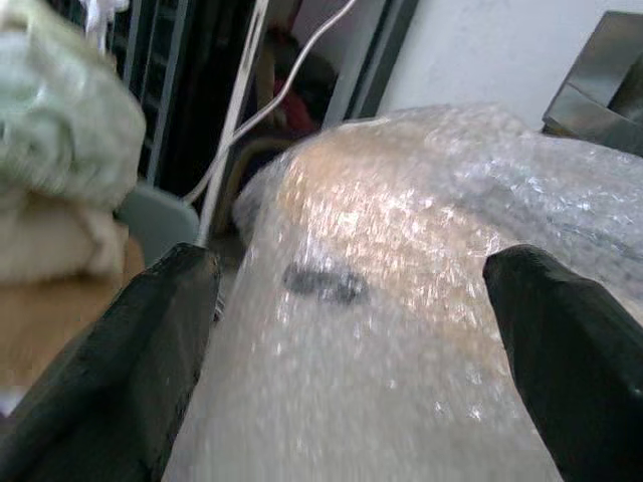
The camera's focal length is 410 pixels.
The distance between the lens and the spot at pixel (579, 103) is 512 millimetres.
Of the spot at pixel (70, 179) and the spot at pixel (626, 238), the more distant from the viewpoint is the spot at pixel (70, 179).
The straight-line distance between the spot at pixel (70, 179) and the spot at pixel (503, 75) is 699 millimetres.
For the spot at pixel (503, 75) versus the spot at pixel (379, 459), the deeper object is the spot at pixel (503, 75).
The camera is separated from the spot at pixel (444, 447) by 183 millimetres.
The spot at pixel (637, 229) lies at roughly 191 millimetres from the camera.
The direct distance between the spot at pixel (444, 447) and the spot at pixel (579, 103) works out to 498 millimetres.
